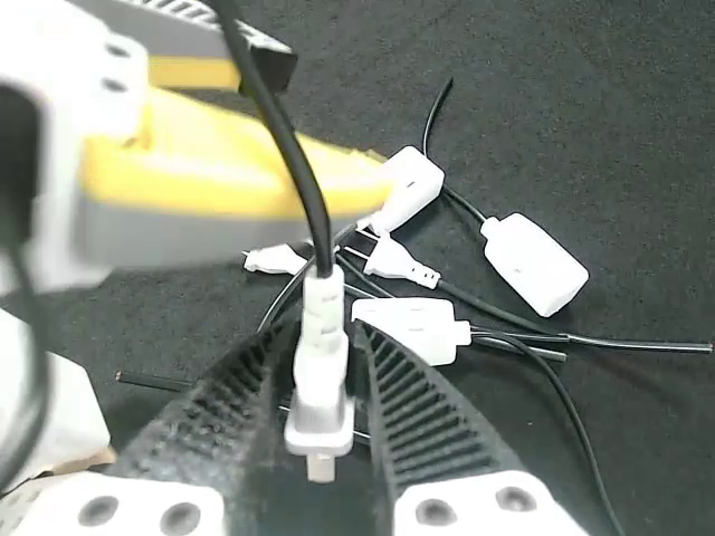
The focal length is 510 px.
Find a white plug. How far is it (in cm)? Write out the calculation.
Location: (527, 257)
Edges: (489, 219), (570, 299)
Apparent span = sqrt((570 - 489)^2 + (299 - 219)^2) = 114 px
Actual span: about 5.6 cm
Depth = focal length * actual span / apparent span = 510 * 5.6 / 114 = 25.1 cm
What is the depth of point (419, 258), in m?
0.275
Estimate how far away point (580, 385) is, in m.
0.243
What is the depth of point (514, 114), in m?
0.318
